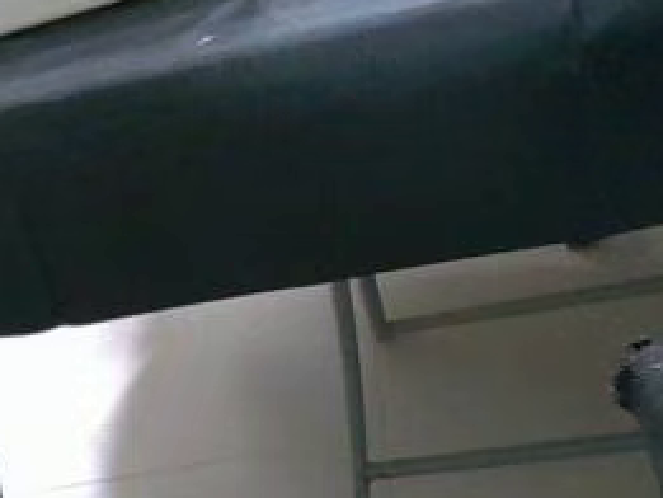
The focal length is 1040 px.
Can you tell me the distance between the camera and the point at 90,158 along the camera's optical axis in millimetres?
410

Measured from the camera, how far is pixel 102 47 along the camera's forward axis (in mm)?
438

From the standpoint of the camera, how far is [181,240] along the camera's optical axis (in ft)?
1.364

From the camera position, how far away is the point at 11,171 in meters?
0.417

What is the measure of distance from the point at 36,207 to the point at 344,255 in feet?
0.422

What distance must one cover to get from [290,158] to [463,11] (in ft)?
0.271

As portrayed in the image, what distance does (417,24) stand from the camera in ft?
1.271

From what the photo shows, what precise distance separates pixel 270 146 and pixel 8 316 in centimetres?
14.1

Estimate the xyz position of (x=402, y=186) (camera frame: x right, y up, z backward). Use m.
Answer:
(0.026, 0.023, -0.394)

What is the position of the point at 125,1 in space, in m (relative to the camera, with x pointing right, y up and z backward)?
(-0.095, 0.114, -0.476)

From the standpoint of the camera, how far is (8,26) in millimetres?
476

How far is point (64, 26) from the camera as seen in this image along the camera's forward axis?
471 mm

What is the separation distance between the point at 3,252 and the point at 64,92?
0.074 m

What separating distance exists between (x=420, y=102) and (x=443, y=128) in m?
0.012

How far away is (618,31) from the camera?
14.56 inches

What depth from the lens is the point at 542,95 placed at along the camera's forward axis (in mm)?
377

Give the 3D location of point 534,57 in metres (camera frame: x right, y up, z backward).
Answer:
(0.071, 0.067, -0.375)
